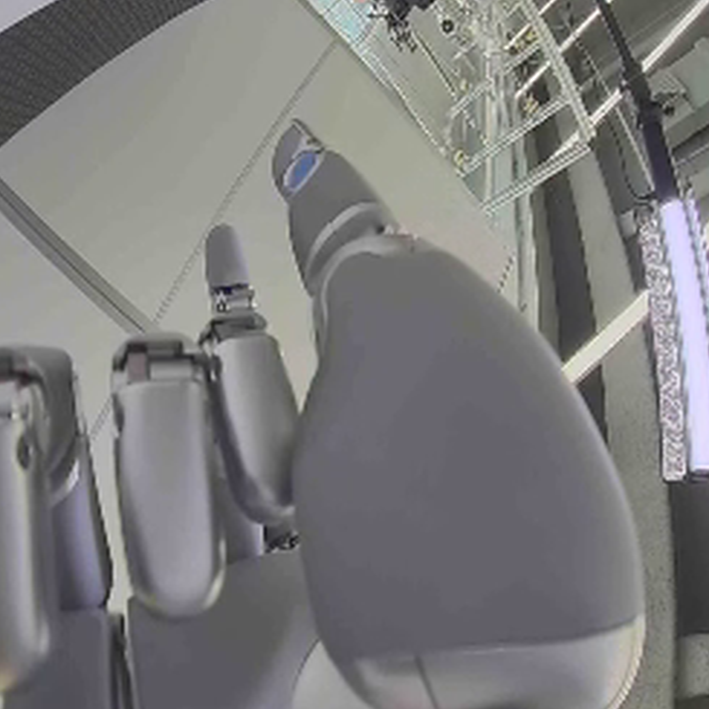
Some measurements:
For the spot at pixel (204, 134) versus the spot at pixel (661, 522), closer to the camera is the spot at pixel (204, 134).
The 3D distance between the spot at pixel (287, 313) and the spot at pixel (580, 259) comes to 2.190 meters.
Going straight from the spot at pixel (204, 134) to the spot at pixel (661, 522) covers 2.349 meters.
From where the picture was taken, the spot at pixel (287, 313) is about 1.178 meters away.
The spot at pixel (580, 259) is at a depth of 2.417 meters.
